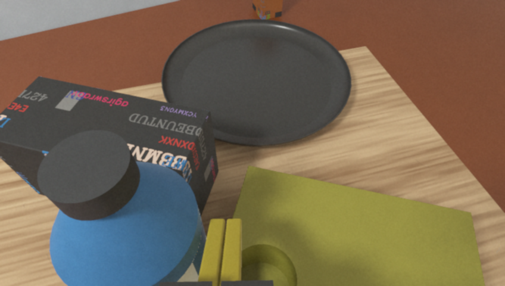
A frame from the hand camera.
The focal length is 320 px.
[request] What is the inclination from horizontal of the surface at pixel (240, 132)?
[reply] 0 degrees.
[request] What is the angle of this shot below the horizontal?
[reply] 52 degrees.
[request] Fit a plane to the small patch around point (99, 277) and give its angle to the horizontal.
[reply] 57 degrees.
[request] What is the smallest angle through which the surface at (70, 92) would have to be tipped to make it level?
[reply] 0 degrees.
